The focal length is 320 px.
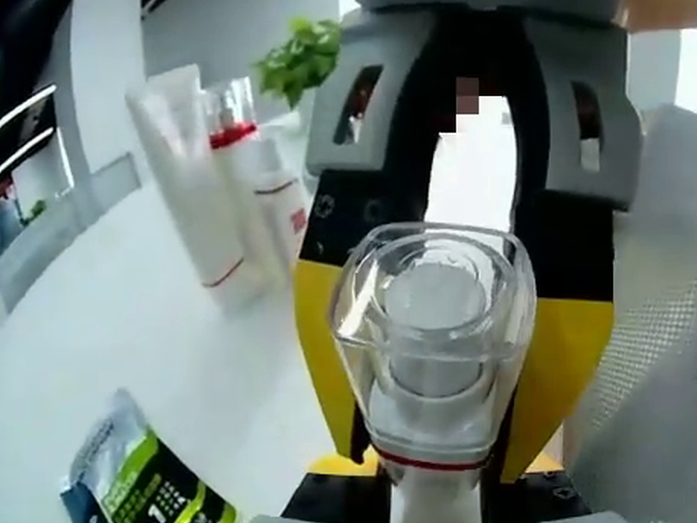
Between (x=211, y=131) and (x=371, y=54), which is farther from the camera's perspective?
(x=211, y=131)

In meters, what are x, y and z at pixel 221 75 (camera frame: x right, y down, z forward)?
(-1.200, -1.637, 2.357)

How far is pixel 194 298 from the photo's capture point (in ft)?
0.910

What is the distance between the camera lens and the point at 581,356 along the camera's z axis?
4.9 centimetres

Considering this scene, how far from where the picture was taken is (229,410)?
17.0 cm

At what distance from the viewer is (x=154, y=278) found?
0.334 m

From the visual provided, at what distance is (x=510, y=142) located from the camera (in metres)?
0.522

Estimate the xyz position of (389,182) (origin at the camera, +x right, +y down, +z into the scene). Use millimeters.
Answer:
(8, -17, 69)

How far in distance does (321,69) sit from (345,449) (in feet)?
2.994

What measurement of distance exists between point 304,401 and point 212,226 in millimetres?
131

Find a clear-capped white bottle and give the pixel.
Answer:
(430,389)

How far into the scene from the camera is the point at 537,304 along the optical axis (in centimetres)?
5.3

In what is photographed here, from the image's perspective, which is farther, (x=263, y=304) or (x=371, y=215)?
(x=263, y=304)

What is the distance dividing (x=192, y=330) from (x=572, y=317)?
25.8 centimetres

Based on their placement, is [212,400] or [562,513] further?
[212,400]

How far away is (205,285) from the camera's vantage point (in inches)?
9.03

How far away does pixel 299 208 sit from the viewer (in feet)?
0.749

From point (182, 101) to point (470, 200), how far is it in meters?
0.293
